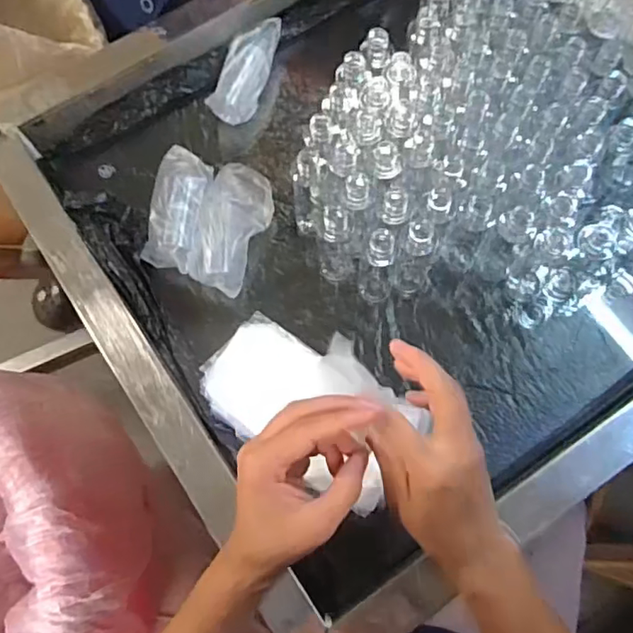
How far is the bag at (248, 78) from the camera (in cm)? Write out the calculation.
Edge pixels: (274, 17), (227, 124)
Physical span ~ 12.0 cm
Apparent span = sqrt((274 - 227)**2 + (124 - 17)**2) = 117 px
Focal length ~ 560 px
Depth = focal length * physical span / apparent span = 560 * 12.0 / 117 = 57.4 cm
